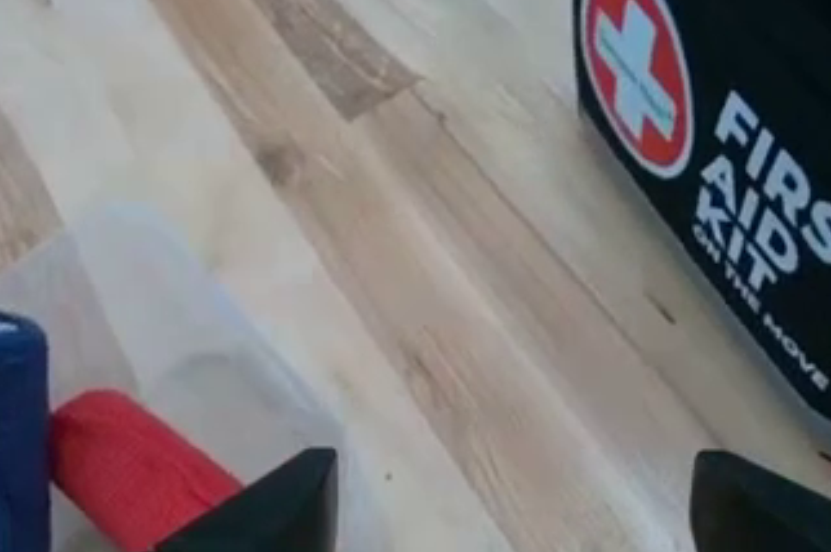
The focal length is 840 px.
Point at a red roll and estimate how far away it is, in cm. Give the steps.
Pixel: (135, 475)
Endpoints: (85, 513), (169, 429)
Span in pixels = sqrt((169 - 85)**2 + (513 - 429)**2) = 119 px
Real span ~ 3.7 cm
Distance from the camera = focal length * real span / span in pixels = 840 * 3.7 / 119 = 26.1 cm
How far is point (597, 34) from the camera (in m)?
0.267
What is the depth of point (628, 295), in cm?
31.0
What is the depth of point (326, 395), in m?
0.313
